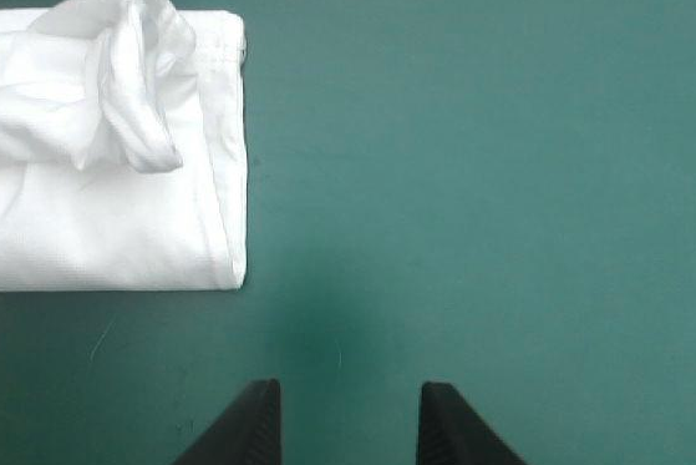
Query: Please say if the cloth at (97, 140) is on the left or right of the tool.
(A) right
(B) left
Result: (B) left
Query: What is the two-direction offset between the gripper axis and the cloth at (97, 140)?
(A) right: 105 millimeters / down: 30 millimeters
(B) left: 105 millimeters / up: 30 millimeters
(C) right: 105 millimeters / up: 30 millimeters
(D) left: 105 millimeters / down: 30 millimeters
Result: (B) left: 105 millimeters / up: 30 millimeters
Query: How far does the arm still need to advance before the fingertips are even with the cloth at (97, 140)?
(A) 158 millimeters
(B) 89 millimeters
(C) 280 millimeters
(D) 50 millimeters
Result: (A) 158 millimeters
